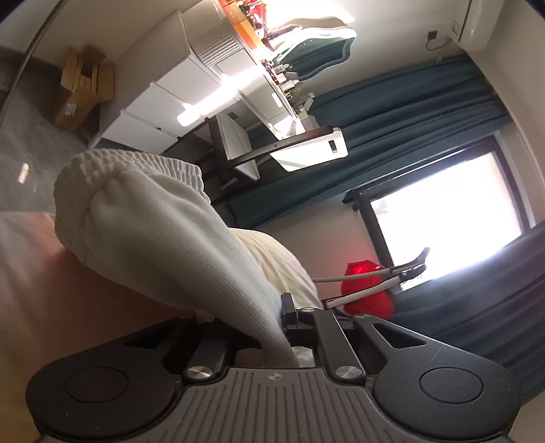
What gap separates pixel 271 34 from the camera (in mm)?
863

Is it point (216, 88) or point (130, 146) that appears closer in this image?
point (216, 88)

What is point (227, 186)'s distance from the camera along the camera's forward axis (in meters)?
1.824

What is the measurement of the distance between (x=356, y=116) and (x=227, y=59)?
1233mm

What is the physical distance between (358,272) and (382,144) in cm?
91.5

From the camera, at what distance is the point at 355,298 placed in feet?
3.923

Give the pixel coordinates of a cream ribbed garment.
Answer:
(163, 239)

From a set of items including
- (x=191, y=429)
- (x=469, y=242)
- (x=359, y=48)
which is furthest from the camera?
(x=469, y=242)

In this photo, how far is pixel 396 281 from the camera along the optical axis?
1.130 m

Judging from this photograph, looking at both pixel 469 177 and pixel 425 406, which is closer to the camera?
pixel 425 406

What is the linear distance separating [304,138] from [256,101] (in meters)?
0.283

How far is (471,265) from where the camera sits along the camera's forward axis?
1.377 meters

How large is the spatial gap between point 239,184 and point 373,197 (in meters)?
0.993

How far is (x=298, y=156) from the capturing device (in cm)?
126.4

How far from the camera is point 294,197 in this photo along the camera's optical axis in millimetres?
1791

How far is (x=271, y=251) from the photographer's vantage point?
61.3 centimetres

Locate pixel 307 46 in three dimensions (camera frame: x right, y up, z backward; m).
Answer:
(0.194, 1.162, -1.224)

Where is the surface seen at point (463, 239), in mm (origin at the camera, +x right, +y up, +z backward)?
(1402, -16, -1528)

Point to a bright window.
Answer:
[443,222]
